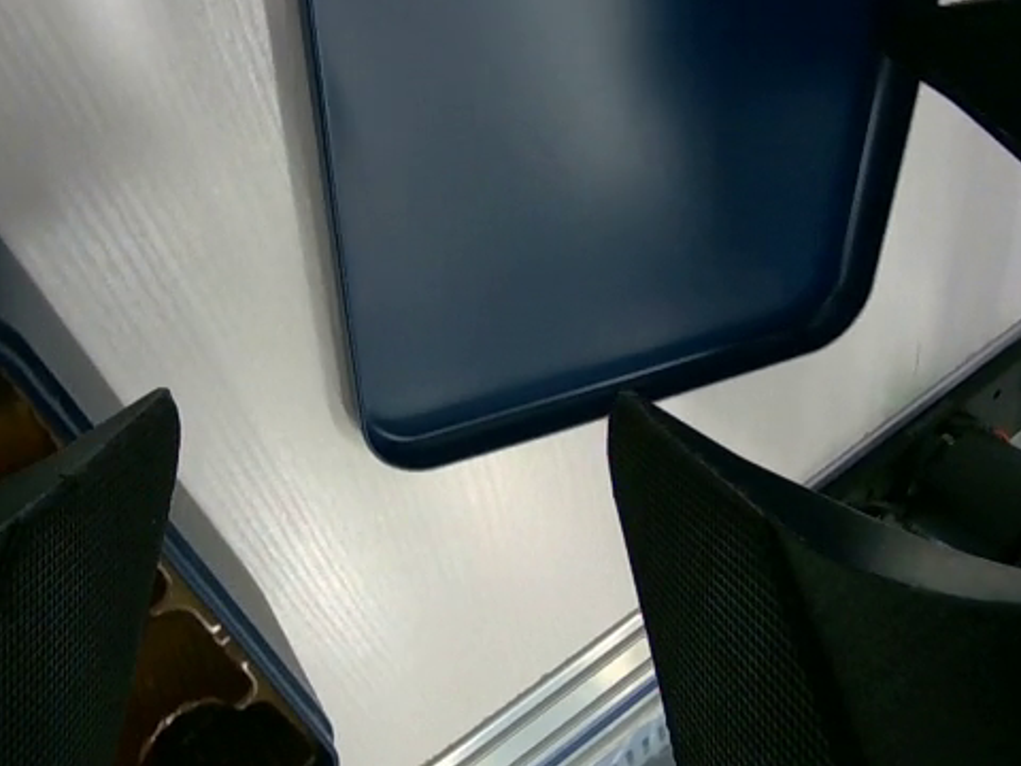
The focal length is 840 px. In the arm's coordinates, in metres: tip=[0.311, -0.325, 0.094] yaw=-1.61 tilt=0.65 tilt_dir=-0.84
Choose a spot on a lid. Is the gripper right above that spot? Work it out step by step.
Lid: pixel (613, 105)
Where the gripper would land: (246, 263)
Gap right in the image: about 0.113 m
Gap up in the image: about 0.029 m
Image right, in the arm's axes = (cos(yaw), sin(yaw)) = (cos(-1.61), sin(-1.61)) = (-0.039, -0.999)
Image up, in the arm's axes = (-sin(yaw), cos(yaw)) = (0.999, -0.039)
Move = gap right * image right + gap up * image up = 0.113 * (-0.039, -0.999) + 0.029 * (0.999, -0.039) = (0.025, -0.114) m
New position = tip + move = (0.311, -0.325) + (0.025, -0.114) = (0.336, -0.439) m
Distance to move = sqrt(0.025^2 + (-0.114)^2) = 0.117 m
Lined up (within 0.02 m)? 0.117 >= 0.02, so no
